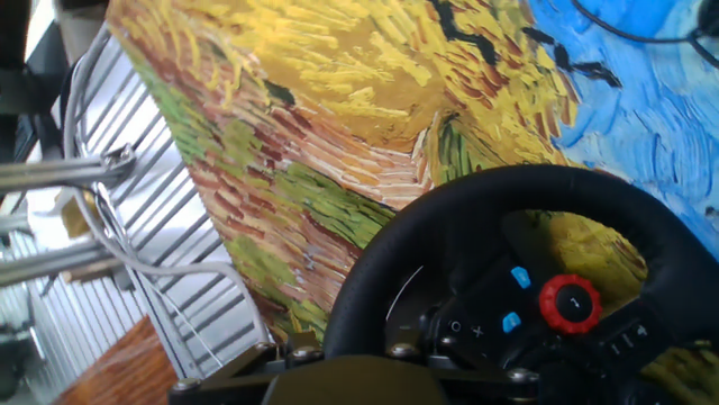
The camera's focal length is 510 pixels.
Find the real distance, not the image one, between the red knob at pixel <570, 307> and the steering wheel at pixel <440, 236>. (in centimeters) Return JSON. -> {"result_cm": 8.5}
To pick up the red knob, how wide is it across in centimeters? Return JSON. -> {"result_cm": 3.4}
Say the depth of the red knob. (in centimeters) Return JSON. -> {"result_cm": 29.6}
